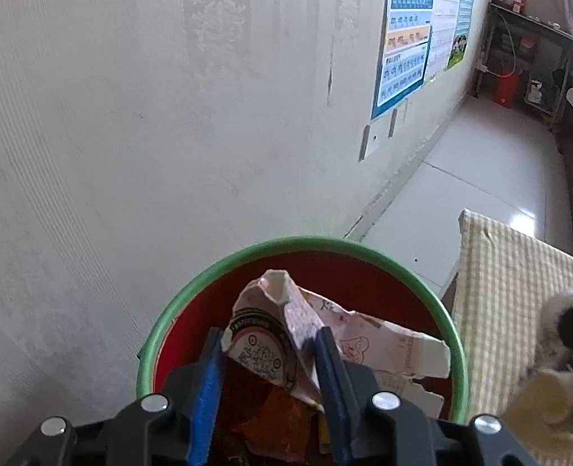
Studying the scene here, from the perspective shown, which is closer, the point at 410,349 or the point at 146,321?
the point at 410,349

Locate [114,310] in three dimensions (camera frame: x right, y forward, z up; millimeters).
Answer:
(-182, 325, -81)

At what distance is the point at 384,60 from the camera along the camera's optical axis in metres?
0.623

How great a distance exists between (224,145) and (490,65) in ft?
8.161

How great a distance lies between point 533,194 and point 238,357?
1619 millimetres

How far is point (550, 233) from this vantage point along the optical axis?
3.518ft

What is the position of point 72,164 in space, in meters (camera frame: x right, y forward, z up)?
(-0.163, 0.224, 0.055)

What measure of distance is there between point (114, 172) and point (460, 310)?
1.107 feet

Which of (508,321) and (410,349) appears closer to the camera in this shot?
(410,349)

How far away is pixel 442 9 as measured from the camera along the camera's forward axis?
2.715 ft

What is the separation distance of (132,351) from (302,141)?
0.376 metres

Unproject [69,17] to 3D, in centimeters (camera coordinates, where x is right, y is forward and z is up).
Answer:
(-14.4, 16.4, 15.0)

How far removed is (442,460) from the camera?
0.200 ft

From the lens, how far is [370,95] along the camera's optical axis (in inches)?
25.18

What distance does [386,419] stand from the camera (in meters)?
0.069

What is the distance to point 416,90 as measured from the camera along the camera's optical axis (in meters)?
0.899

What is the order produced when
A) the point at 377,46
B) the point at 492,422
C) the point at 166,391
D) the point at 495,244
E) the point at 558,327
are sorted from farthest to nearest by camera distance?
the point at 377,46 → the point at 495,244 → the point at 558,327 → the point at 166,391 → the point at 492,422

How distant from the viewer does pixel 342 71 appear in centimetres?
50.4

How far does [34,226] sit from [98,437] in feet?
0.717

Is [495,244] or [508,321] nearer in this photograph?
[508,321]

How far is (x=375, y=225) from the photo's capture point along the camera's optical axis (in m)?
1.047

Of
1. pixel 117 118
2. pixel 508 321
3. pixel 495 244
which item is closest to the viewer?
pixel 117 118

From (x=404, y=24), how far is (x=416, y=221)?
634 mm
